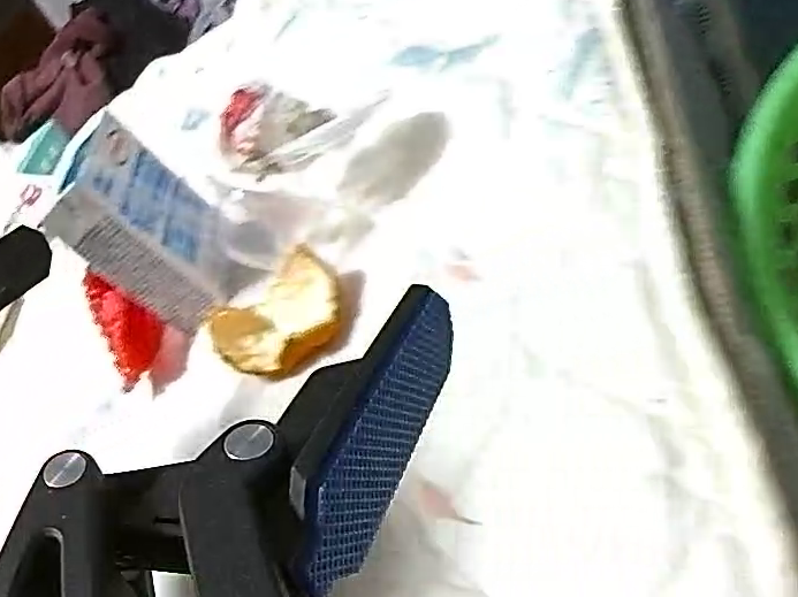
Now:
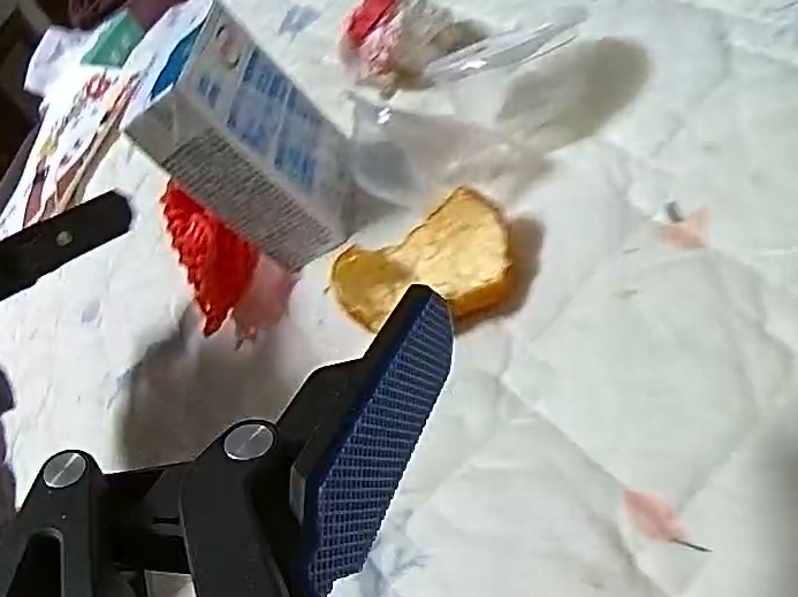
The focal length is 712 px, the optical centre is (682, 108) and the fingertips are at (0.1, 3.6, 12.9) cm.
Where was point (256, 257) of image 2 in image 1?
[161, 324]
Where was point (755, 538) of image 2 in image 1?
[512, 511]
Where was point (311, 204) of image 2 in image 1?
[196, 275]
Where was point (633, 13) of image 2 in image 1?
[443, 87]
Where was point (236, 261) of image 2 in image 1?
[146, 329]
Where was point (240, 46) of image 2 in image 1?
[128, 147]
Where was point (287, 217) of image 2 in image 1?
[178, 288]
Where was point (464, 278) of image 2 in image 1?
[308, 321]
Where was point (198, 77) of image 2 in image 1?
[94, 175]
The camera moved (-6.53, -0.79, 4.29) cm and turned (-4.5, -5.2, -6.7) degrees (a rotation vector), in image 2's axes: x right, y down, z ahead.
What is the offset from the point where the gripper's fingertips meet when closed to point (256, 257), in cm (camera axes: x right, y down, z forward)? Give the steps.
Match in image 1: (161, 324)
Lens distortion: too large to triangulate
Estimated depth ≈ 29.2 cm
Right of the camera ≈ -20.5 cm
Down from the camera ≈ 7.1 cm
From the fingertips = (right, down, depth) − fingertips = (-20.5, 7.1, 29.2) − (0.1, 3.6, 12.9) = (-20.6, 3.5, 16.3) cm
Would closing now pinch that exact spot? no
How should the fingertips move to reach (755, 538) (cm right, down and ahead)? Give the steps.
Match in image 1: (512, 511)
Lens distortion: too large to triangulate
Estimated depth ≈ 15.4 cm
Right of the camera ≈ 1.9 cm
Down from the camera ≈ 10.8 cm
From the fingertips = (right, down, depth) − fingertips = (1.9, 10.8, 15.4) − (0.1, 3.6, 12.9) = (1.8, 7.2, 2.5) cm
Would closing now pinch that exact spot? no
